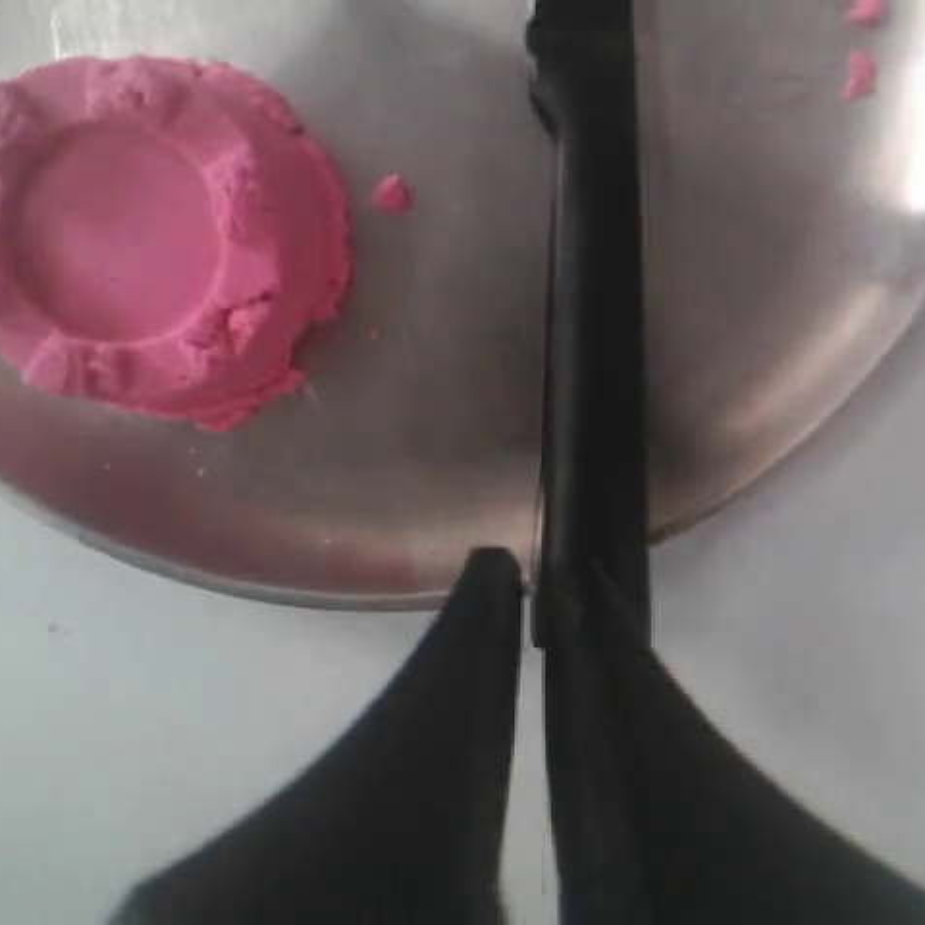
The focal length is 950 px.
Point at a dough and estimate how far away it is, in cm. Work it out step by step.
Pixel: (135, 232)
Edge pixels: (103, 401), (182, 57)
Apparent span = sqrt((182 - 103)^2 + (401 - 57)^2) = 353 px
Actual span ≈ 6.5 cm
Depth = focal length * actual span / apparent span = 950 * 6.5 / 353 = 17.5 cm
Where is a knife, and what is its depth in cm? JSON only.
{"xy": [590, 288], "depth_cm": 17.7}
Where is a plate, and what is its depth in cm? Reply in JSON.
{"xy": [848, 345], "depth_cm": 20.4}
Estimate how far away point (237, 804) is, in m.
0.226
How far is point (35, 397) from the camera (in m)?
0.210
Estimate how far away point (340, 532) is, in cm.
21.0
